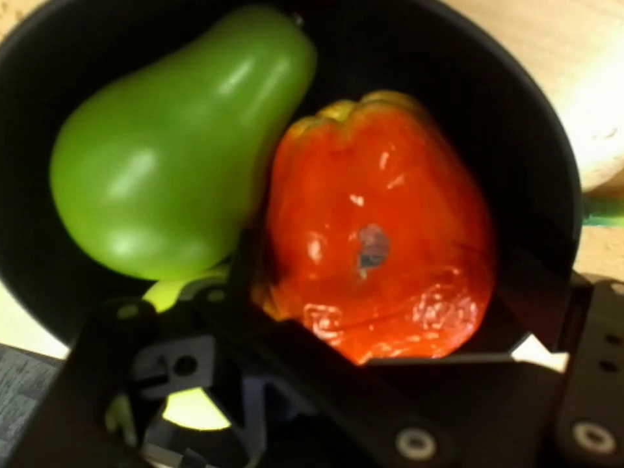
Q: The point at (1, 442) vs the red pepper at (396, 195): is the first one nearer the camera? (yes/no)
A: no
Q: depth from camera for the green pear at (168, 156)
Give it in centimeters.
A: 12.8 cm
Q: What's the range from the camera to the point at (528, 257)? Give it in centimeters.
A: 14.3 cm
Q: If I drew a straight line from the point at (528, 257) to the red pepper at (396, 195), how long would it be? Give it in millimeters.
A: 46 mm
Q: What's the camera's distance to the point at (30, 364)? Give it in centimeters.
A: 194.8 cm
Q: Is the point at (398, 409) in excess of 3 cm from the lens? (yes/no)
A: yes
